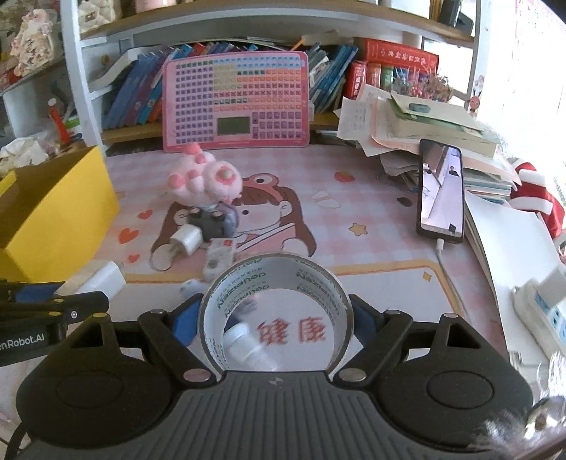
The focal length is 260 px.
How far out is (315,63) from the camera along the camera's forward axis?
1.668ft

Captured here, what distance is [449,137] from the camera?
1.158ft

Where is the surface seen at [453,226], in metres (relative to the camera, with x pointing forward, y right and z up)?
(0.307, 0.250, 0.013)

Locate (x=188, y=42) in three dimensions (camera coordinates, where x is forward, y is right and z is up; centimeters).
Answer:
(47.3, -19.6, 44.7)

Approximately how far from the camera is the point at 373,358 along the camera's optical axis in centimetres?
6.3

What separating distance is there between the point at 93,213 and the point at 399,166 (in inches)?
18.60

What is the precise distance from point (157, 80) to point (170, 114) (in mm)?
127

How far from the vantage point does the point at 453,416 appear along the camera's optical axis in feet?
0.117

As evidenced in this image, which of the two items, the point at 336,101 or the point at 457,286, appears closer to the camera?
the point at 457,286

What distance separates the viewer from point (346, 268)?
297 millimetres

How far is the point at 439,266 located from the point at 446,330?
27.5 cm

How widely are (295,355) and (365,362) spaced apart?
0.176 metres

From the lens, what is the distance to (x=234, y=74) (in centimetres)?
48.1

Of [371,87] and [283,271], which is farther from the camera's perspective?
[371,87]

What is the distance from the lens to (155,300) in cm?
26.1

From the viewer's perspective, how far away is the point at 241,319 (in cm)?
25.0

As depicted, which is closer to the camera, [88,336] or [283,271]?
[88,336]
